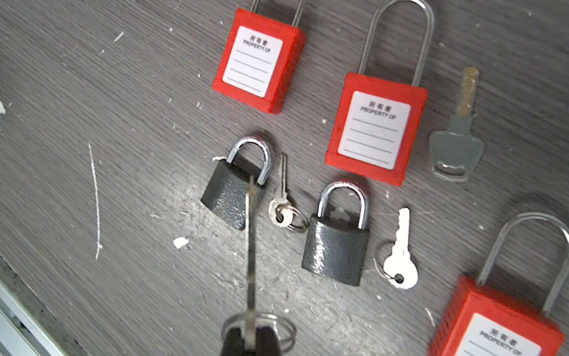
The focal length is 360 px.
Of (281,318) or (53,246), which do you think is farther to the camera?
(53,246)

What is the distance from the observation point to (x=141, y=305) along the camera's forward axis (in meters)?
0.256

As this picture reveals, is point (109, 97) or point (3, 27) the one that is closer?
point (109, 97)

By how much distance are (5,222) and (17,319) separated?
77mm

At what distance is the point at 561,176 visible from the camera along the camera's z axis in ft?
0.597

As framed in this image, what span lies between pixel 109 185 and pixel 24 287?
13.1cm

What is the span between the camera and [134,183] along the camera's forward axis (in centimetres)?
24.7

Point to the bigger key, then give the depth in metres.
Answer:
(453, 146), 0.190 metres

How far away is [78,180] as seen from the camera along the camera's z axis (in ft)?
0.854

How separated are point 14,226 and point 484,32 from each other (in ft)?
1.143

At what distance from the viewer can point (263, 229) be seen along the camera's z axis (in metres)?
0.225

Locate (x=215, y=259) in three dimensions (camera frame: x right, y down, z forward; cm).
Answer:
(-4.6, 4.8, 23.6)

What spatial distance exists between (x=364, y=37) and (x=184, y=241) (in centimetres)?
16.2

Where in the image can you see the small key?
(250,259)

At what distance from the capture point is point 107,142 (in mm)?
249

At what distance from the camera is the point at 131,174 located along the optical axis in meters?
0.246

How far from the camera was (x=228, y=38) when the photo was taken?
8.56 inches

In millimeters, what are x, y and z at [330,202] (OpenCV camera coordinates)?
(25, 12, 212)

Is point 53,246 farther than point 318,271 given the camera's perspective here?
Yes
